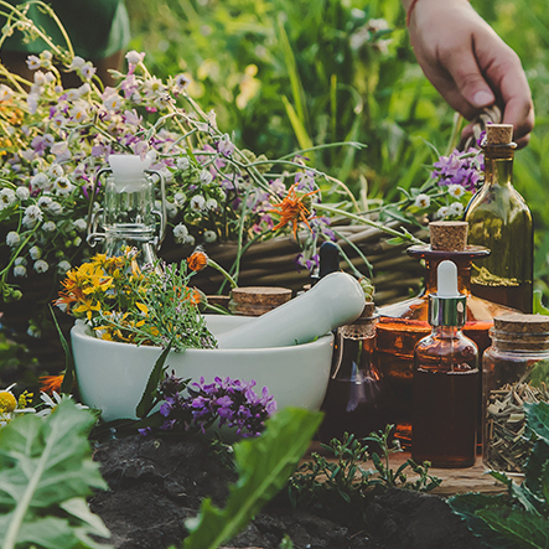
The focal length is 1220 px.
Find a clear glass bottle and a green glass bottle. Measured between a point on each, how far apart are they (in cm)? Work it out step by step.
Clear glass bottle: pixel (446, 382), depth: about 63.1 cm
Green glass bottle: pixel (502, 228), depth: about 69.7 cm
Offset across the image: about 9.0 cm
Depth offset = 69.7 - 63.1 = 6.6 cm
Distance = sqrt(offset across the image^2 + depth offset^2) = sqrt(9.0^2 + 6.6^2) = 11.2 cm
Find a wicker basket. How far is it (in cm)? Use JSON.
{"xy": [294, 276], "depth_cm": 73.8}
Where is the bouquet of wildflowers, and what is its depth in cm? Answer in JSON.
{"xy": [25, 176], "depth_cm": 73.4}
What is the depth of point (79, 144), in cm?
72.6
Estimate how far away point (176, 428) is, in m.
0.60
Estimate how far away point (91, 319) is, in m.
0.65
